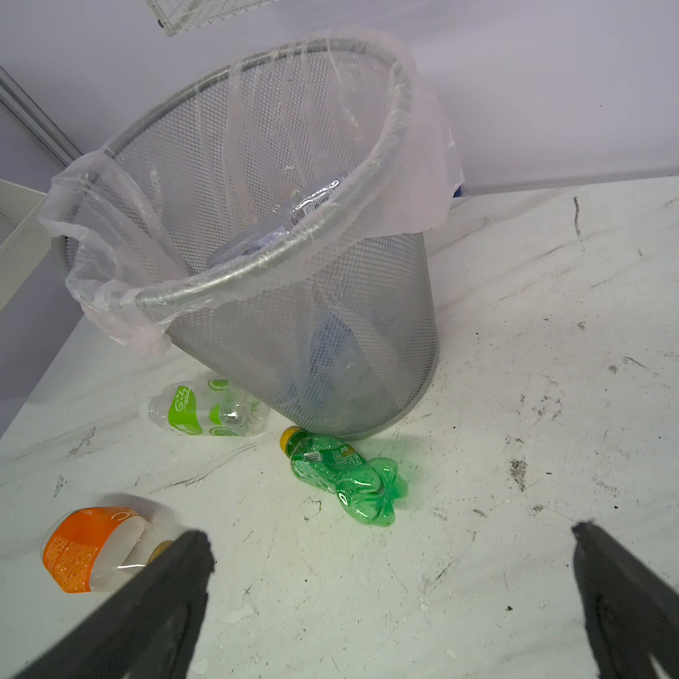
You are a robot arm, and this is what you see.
If the gripper sweeps from the far right of the camera view to the far left, does it pass the all-green bottle at [330, 465] before or after passing its current position?
Answer:
after
Turning the photo 90 degrees so its right edge becomes the bottom, would the all-green bottle at [330, 465] be below or above the gripper?
Answer:
above
